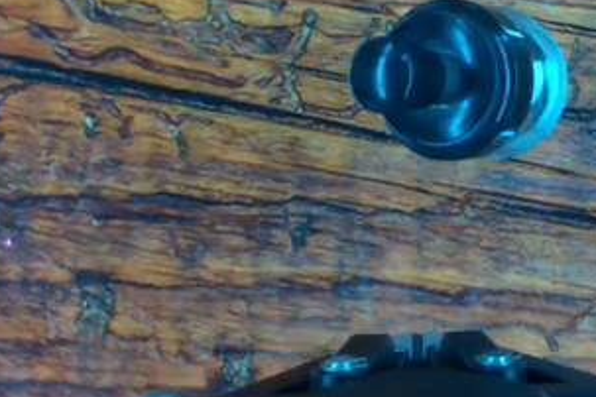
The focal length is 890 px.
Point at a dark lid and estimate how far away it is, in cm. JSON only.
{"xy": [433, 75], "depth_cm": 33.5}
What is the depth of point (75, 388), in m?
0.452
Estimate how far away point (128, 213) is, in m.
0.454
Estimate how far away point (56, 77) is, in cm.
45.3
